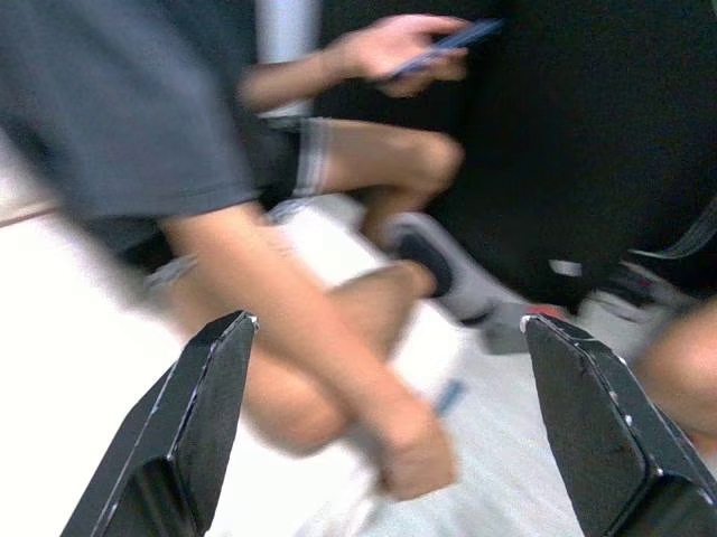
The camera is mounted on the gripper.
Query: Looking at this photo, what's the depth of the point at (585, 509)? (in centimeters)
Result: Roughly 8.0 cm.
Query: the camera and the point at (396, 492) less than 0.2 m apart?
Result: No
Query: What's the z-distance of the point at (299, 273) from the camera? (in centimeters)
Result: Close to 40.5 cm.
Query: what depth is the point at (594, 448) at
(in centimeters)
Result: About 8.0 cm.
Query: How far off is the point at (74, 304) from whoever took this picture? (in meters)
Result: The point at (74, 304) sits about 0.545 m away.
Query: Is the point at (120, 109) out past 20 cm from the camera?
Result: Yes
